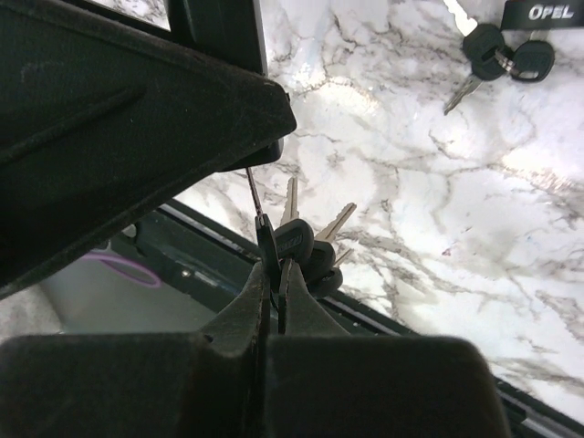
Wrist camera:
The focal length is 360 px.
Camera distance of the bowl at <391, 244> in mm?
No bowl in view.
Where in the image can you see a key?
<267, 246>
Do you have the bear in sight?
No.
Are the camera and the spot at <188, 326> separated by more than 300 mm?
Yes.
